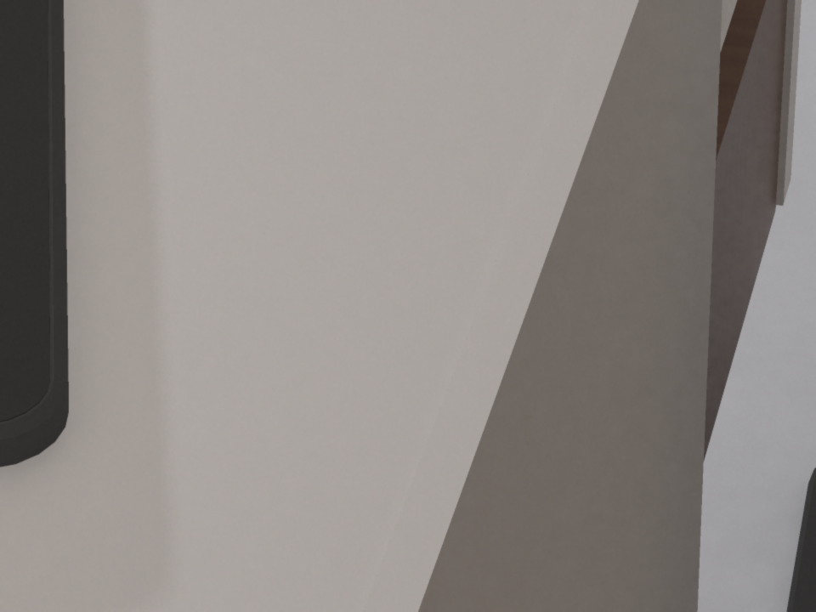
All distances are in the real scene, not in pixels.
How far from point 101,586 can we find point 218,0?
0.442ft

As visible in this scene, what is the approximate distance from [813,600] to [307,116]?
648 millimetres

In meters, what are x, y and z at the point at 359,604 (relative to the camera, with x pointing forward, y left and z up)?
(0.441, 0.007, -0.040)

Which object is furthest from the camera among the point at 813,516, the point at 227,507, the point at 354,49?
the point at 813,516

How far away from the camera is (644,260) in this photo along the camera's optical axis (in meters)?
0.59

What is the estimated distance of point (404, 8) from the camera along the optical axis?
543 mm

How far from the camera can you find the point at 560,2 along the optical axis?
0.54 meters

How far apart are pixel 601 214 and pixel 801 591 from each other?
2.043 feet

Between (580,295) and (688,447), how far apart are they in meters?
0.17

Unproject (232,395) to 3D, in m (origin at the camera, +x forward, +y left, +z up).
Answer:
(0.473, 0.025, -0.013)

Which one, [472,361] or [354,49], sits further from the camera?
[354,49]

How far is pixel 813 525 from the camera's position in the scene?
116.5cm

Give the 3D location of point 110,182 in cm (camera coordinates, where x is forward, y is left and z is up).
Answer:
(51.1, 4.6, 1.9)

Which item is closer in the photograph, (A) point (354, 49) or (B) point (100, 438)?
(B) point (100, 438)

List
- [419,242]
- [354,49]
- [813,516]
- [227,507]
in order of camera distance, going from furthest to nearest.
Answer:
[813,516] → [354,49] → [419,242] → [227,507]

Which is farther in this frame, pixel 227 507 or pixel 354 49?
pixel 354 49

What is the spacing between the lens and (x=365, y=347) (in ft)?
1.58

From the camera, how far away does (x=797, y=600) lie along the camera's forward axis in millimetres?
1138

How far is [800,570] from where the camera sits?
3.767 feet

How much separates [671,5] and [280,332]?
0.420ft

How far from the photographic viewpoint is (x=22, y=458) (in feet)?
1.51

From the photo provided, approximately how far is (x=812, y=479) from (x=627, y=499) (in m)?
0.58

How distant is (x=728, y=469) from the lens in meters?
1.20
